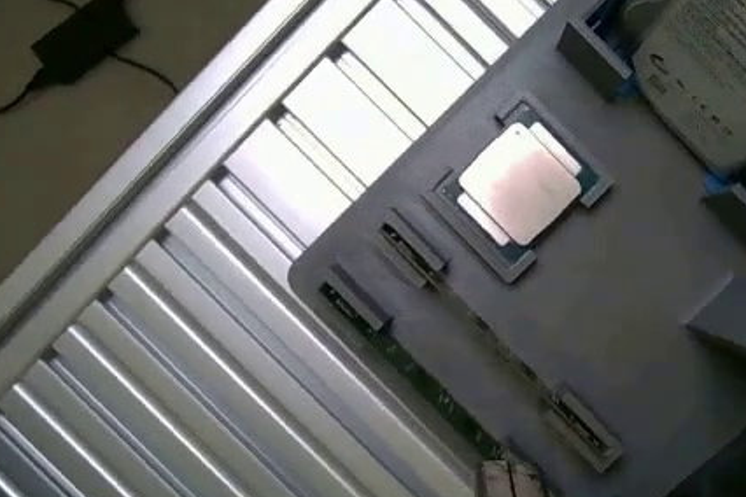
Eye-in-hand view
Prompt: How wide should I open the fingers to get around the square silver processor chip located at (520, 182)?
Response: Around 4.9 cm, I'd say.

